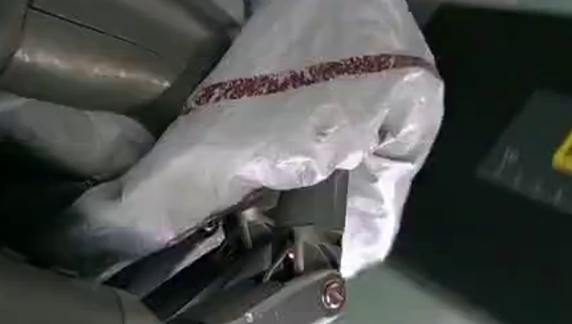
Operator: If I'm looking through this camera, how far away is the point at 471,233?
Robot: It's roughly 24.0 centimeters from the lens.
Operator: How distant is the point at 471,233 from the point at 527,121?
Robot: I get 5.8 centimeters.
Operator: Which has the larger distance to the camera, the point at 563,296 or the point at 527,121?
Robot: My answer is the point at 527,121.
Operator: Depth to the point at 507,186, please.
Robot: Estimated at 24.2 centimeters.
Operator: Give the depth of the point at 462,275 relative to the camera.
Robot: Depth: 23.1 centimeters.
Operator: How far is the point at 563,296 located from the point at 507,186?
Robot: That's roughly 5.5 centimeters.
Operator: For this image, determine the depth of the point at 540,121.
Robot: It's 25.0 centimeters away.
